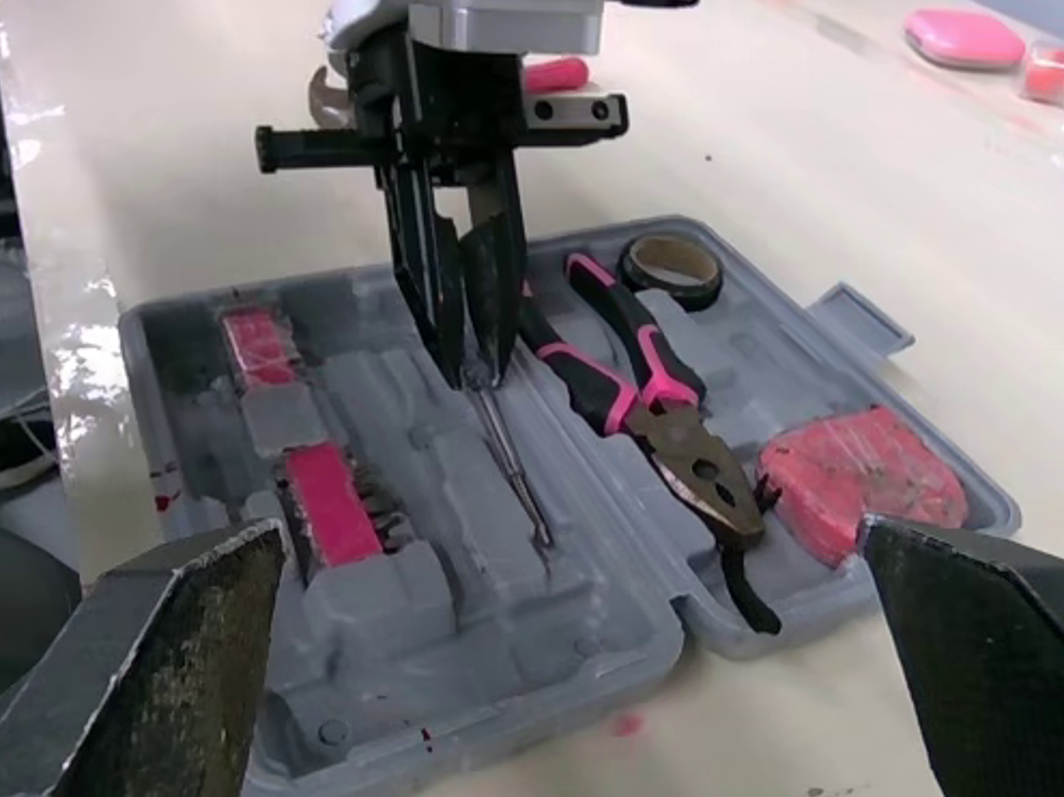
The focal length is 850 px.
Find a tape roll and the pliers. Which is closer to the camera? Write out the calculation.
Tape roll: at (676, 267), depth ≈ 34.3 cm
Pliers: at (695, 462), depth ≈ 26.9 cm
Depths: 26.9 < 34.3
Answer: pliers
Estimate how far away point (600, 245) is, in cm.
34.9
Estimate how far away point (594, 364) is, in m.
0.30
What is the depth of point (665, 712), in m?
0.23
